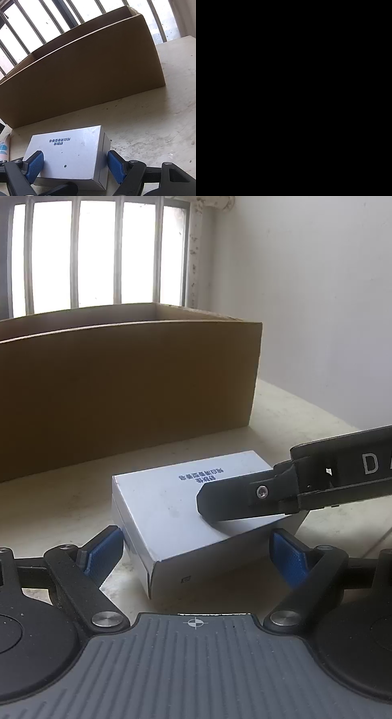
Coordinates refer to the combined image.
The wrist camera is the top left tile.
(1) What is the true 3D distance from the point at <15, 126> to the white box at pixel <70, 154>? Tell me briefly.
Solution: About 11.5 in, straight-line.
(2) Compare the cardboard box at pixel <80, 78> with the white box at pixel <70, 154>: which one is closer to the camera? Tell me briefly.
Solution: It looks like the white box is nearer.
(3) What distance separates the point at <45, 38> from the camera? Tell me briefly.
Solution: Somewhere near 31.7 in.
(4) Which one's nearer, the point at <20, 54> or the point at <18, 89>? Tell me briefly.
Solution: The point at <18, 89> is closer.
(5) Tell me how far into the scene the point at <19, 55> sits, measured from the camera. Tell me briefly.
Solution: Somewhere near 33.0 in.
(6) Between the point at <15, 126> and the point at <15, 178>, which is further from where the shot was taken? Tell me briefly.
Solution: Farther: the point at <15, 126>
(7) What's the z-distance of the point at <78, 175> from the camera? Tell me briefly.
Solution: Depth: 4.2 in.
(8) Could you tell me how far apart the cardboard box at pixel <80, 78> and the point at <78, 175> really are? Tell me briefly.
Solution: The distance is about 6.5 in.
